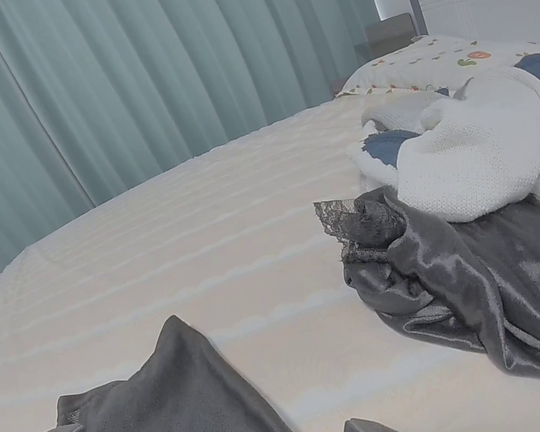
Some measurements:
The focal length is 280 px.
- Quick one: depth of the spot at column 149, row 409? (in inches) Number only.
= 5.5
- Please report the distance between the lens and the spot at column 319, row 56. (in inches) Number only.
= 53.0
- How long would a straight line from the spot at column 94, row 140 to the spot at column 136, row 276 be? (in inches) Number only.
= 48.4
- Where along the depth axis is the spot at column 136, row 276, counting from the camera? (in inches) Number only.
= 13.8
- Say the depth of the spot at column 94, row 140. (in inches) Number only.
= 49.5
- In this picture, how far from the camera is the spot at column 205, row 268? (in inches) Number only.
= 11.9
